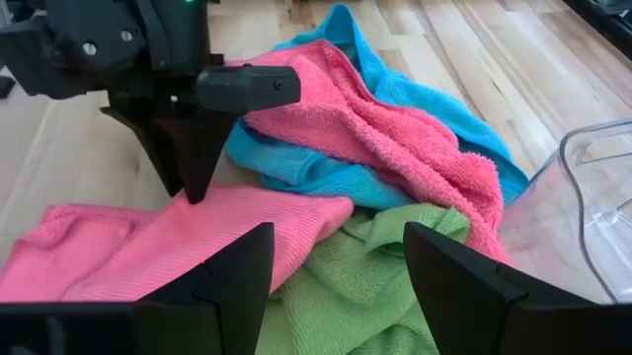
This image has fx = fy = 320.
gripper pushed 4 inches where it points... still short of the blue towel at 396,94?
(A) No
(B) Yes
(B)
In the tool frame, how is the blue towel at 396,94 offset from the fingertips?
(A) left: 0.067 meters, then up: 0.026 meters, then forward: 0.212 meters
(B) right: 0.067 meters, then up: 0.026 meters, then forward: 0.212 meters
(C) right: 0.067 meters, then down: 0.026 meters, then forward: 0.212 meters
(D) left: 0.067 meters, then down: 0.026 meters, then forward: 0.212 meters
(B)
